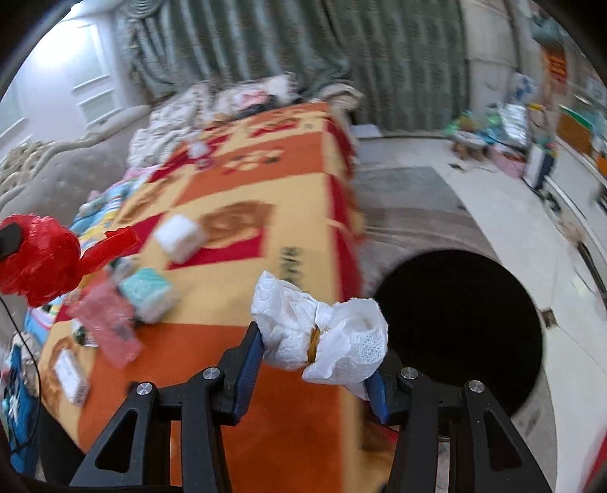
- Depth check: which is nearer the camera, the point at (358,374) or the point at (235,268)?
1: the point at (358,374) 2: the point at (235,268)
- 1
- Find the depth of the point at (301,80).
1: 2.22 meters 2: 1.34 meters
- 2
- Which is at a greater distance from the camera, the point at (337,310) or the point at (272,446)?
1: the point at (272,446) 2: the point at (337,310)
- 1
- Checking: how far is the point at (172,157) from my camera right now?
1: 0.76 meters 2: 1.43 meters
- 1
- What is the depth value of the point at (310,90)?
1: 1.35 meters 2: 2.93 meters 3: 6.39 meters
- 1
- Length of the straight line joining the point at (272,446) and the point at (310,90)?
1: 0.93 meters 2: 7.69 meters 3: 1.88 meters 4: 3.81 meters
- 3
